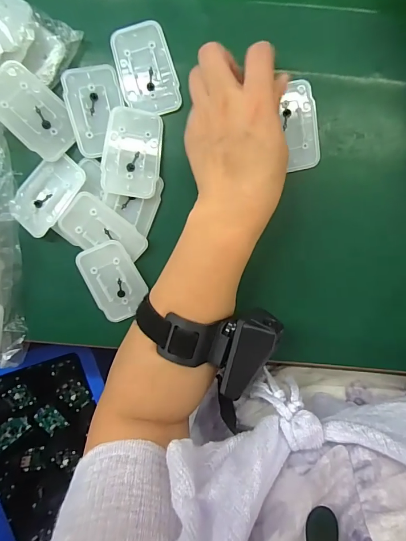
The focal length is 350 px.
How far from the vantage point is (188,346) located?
0.254 metres

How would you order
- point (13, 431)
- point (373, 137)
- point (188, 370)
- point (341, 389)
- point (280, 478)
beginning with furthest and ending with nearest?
point (13, 431), point (341, 389), point (373, 137), point (188, 370), point (280, 478)

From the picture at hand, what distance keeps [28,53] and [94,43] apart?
0.051m

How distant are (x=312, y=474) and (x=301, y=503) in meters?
0.021

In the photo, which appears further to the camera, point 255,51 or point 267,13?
point 267,13

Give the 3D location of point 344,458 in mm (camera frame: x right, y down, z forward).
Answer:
(92, 121, 227)

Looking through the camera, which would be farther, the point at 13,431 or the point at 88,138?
the point at 13,431

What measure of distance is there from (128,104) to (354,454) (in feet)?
0.999

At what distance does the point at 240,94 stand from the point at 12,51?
0.570 feet

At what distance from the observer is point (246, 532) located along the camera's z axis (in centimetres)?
18.0

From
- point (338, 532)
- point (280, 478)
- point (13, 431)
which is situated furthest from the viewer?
point (13, 431)

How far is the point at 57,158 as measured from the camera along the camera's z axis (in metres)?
0.291

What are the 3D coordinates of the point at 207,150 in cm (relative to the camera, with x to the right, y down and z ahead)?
(0.3, -8.5, 24.8)

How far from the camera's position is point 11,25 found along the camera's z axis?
0.846 feet

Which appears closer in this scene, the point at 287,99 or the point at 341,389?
the point at 287,99

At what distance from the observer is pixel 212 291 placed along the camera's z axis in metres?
0.247

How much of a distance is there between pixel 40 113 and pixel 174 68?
4.38 inches

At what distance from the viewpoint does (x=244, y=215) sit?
239 mm

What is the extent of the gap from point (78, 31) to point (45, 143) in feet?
0.297

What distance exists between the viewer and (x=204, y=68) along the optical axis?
0.795 feet

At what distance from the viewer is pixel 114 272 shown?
0.988ft

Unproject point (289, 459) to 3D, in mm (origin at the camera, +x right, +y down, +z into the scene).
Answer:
(59, 128, 239)

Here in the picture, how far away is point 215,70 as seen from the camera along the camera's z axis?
0.238 m
